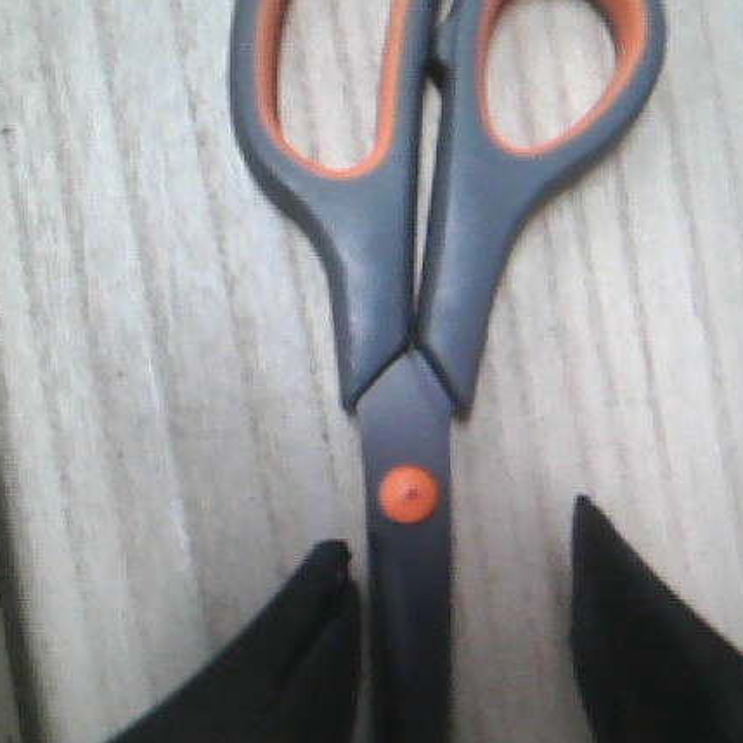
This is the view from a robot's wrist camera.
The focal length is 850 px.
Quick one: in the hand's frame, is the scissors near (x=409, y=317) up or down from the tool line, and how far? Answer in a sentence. Move the gripper 1.0 in up.
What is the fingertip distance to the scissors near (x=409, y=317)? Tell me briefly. Close to 2.2 in.
